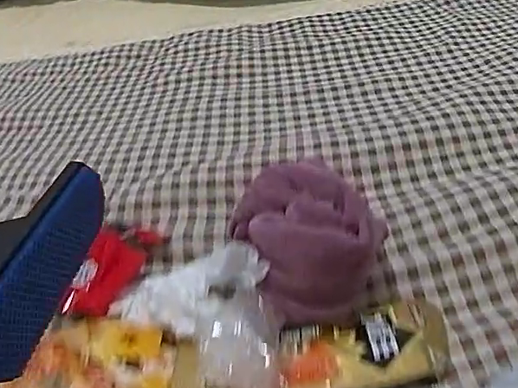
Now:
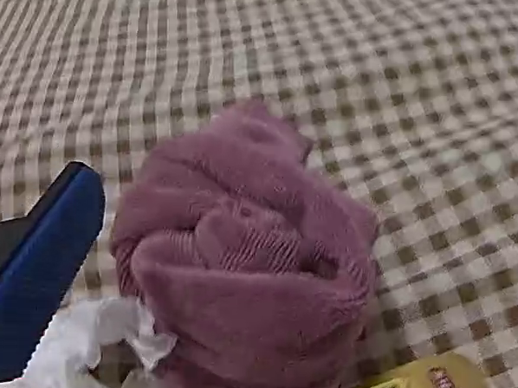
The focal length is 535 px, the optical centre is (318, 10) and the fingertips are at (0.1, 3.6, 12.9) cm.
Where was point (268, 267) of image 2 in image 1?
[322, 228]
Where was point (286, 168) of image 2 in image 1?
[335, 183]
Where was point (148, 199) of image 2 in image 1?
[258, 195]
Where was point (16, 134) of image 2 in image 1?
[149, 174]
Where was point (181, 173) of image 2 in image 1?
[278, 182]
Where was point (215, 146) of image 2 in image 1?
[297, 170]
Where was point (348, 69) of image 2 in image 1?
[379, 143]
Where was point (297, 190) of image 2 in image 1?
[340, 192]
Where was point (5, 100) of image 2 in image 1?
[137, 152]
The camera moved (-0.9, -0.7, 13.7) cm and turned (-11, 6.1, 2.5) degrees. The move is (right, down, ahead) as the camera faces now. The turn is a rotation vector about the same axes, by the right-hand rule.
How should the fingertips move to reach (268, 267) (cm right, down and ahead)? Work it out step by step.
Match in image 1: (322, 228)
Lens distortion: significant, but it mostly cancels in the depth
With the camera's turn undone = (322, 228) rotated by (11, -6.1, -2.5) degrees = (273, 117)
Parallax in y = 117 − 267 = -150 px
Pixels from centre = 117 − 10 = 107 px
Depth = (focal length × move down − pixels from centre × move ahead) ÷ parallax = (535 × (-0.7) − 107 × 13.7) ÷ (-150) = (-374.5 − 1465.9) ÷ (-150) = -1840.4 ÷ (-150) = 12.3 cm
Right of the camera ≈ -1.3 cm
Down from the camera ≈ 6.5 cm
Offset = (right, down, depth) − fingertips = (-1.3, 6.5, 12.3) − (0.1, 3.6, 12.9) = (-1.4, 2.9, -0.6) cm
Between the fingers? no
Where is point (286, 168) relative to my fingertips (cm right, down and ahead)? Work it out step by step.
Match in image 1: (335, 183)
Lens distortion: too large to triangulate
Depth ≈ 14.5 cm
Right of the camera = (x − centre x) × depth ÷ focal length = (286 − 318) × 14.5 ÷ 535 = -0.9 cm
Down from the camera = (y − centre y) × depth ÷ focal length = (168 − 10) × 14.5 ÷ 535 = 4.3 cm
Offset = (right, down, depth) − fingertips = (-0.9, 4.3, 14.5) − (0.1, 3.6, 12.9) = (-1.0, 0.7, 1.6) cm
Between the fingers? maybe
